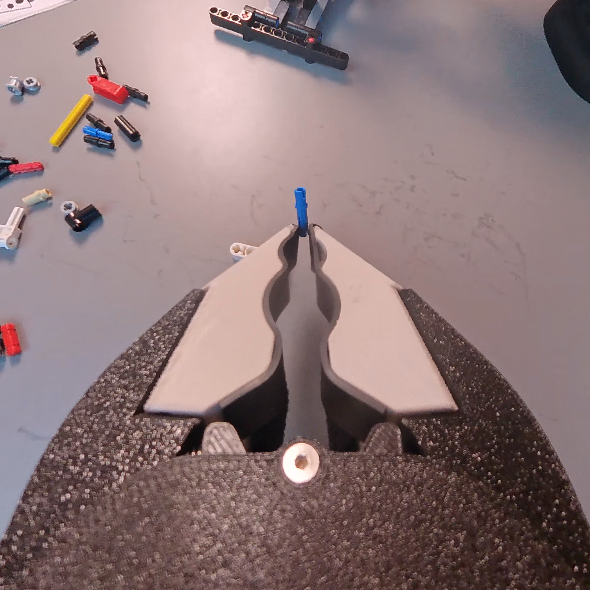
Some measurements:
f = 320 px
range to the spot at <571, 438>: 6.3 in
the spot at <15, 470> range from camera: 5.9 in
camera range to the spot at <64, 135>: 7.3 in
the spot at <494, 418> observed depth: 2.5 in
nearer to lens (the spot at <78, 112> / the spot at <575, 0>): the spot at <78, 112>
